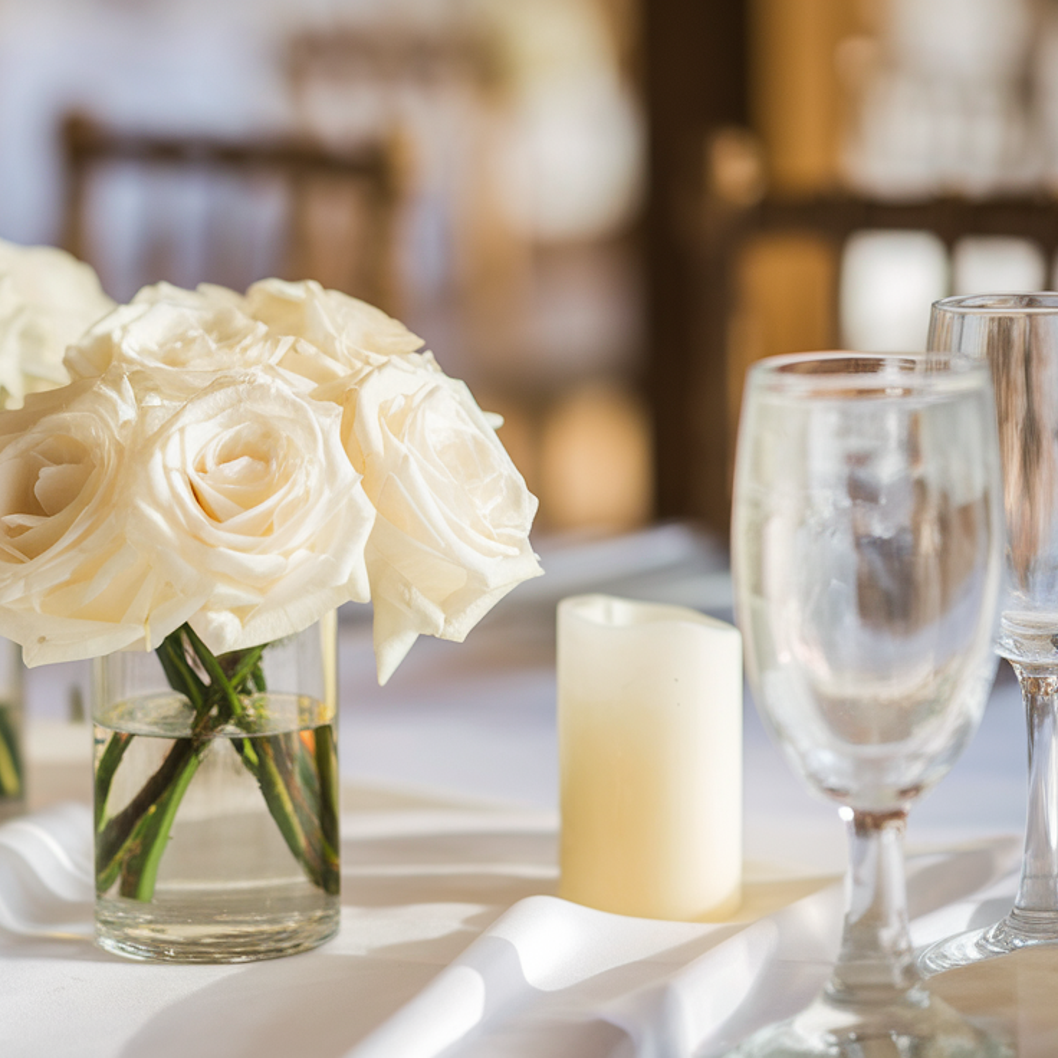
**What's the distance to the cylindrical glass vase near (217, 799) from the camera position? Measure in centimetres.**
Somewhere near 83.2 centimeters.

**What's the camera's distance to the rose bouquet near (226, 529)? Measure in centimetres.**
That's 76.6 centimeters.

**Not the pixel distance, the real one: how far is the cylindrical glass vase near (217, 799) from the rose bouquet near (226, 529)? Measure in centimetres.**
~10.5 centimeters

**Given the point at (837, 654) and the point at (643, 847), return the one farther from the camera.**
The point at (643, 847) is further away.

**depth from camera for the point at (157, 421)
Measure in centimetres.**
Roughly 78.2 centimeters.

